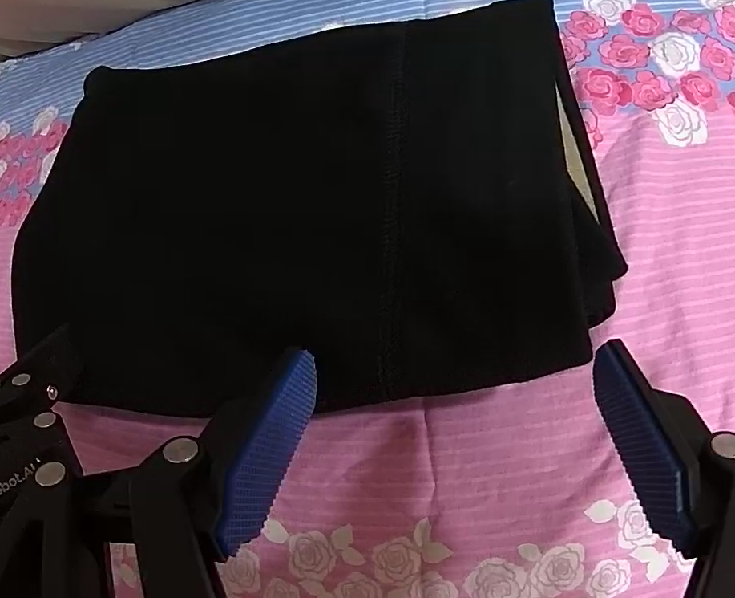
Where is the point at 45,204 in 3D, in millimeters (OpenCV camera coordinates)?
(-171, -41, 219)

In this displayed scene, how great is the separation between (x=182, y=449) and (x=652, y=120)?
0.181 metres

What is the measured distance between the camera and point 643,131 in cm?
15.4

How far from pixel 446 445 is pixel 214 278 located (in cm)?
10.3

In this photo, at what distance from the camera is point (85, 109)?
9.09 inches

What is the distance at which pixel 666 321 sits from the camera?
14.2 centimetres

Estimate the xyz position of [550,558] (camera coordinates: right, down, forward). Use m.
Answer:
(0.053, 0.084, 0.135)

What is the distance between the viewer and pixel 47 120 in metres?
0.235

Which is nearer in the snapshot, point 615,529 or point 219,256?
point 615,529

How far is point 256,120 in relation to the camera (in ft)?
0.640

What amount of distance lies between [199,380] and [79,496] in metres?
0.098

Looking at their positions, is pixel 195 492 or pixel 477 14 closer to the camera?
pixel 195 492

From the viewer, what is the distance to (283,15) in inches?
8.23

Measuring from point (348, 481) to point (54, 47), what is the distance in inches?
12.75

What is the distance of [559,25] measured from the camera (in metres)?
0.177

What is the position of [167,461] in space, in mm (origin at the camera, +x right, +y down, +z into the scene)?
(-37, 30, 83)

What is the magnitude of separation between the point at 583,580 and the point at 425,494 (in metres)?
0.059

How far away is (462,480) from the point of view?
0.151m

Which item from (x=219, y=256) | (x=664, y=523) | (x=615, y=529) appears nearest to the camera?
(x=664, y=523)

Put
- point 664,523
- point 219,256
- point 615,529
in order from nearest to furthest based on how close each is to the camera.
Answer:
point 664,523, point 615,529, point 219,256

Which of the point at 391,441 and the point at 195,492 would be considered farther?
the point at 391,441

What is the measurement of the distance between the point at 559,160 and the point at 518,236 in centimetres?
3.2

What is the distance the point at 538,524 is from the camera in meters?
0.140
